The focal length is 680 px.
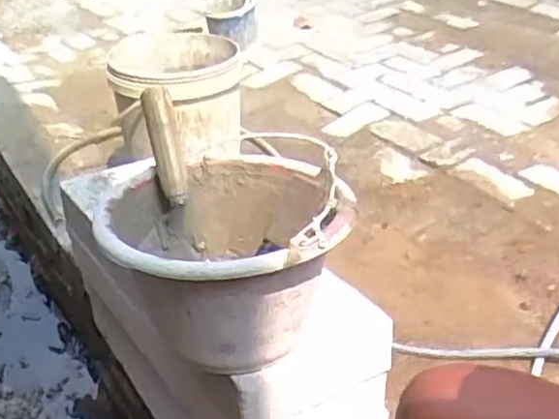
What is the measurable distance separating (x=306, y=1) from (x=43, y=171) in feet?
4.200

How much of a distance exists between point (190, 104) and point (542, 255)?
73.7 cm

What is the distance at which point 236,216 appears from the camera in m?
0.759

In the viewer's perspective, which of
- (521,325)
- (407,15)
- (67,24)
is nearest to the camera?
(521,325)

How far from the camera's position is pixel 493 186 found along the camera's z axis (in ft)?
4.777

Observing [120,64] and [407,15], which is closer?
[120,64]

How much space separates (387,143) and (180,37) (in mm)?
576

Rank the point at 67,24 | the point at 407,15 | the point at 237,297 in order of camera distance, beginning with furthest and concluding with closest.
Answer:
the point at 67,24
the point at 407,15
the point at 237,297

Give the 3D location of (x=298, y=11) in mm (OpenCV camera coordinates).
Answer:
(68, -696, 2375)

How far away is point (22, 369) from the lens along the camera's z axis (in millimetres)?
1603

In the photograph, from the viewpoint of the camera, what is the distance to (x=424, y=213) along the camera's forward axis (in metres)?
1.479

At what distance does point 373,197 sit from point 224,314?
38.30 inches

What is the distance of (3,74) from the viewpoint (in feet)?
7.172

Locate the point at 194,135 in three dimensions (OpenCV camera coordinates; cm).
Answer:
(-18.2, -15.7, 144.1)

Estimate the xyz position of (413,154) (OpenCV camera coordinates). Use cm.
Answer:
(31.9, -13.2, 162.5)

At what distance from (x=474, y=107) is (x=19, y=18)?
5.868 ft

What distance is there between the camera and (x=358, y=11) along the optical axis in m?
2.264

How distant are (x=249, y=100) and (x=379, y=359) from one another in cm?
122.3

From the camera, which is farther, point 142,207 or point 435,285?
point 435,285

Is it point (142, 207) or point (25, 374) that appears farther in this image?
point (25, 374)

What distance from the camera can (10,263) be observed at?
6.261 feet

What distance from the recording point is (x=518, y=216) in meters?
1.389

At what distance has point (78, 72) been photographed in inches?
82.44
